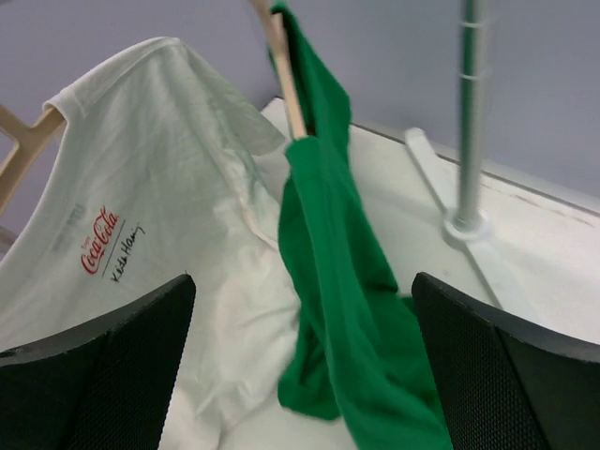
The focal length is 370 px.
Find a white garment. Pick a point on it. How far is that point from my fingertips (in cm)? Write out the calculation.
Where the fingertips would meet: at (303, 275), depth ≈ 14.9 cm
White garment: at (155, 196), depth ≈ 39.9 cm
Ahead = object depth − fingertip depth = 39.9 − 14.9 = 25.0 cm
Right of the fingertips ≈ -16.4 cm
Down from the fingertips ≈ -5.5 cm
Total distance = √(ahead² + right² + down²) = √(25.0² + (-16.4)² + (-5.5)²) = 30.4 cm
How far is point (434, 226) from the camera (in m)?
0.503
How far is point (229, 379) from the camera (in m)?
0.435
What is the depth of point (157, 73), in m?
0.393
